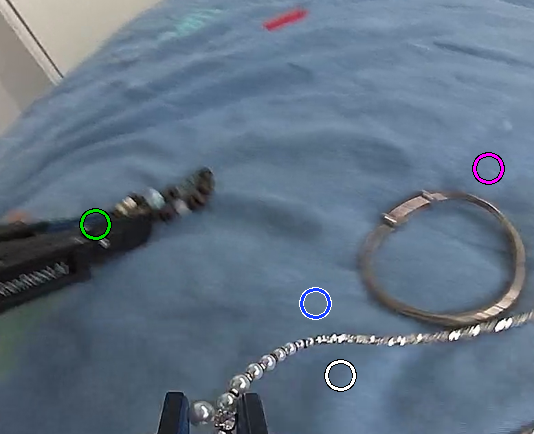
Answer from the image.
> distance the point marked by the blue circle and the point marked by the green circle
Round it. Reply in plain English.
Just about 11 cm.
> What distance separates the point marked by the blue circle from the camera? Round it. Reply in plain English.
It's roughly 16 cm from the lens.
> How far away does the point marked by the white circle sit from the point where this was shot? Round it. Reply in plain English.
The camera is 14 cm from the point marked by the white circle.
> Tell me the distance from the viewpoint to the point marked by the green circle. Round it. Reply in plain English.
It's 19 cm away.
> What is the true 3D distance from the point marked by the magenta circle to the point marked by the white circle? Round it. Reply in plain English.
12 cm
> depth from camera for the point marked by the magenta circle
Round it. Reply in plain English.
That's 18 cm.
